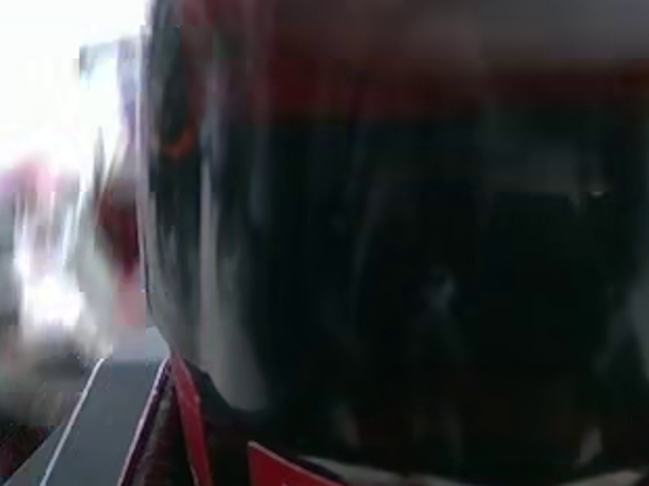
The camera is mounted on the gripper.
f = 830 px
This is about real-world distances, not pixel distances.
1. How much distance lies between pixel 90,428 and pixel 284,445, point to point? Answer in a sentence.
It comes to 2.0 centimeters.
2. In this picture, how far from the camera is pixel 90,428? Tell me briefly.
Roughly 6.6 centimeters from the viewpoint.
3. depth of pixel 226,409
Tell me briefly.
5.7 centimeters, roughly.
4. Find the distance between pixel 178,378 and the camera. Tell me briefly.
Roughly 6.3 centimeters.
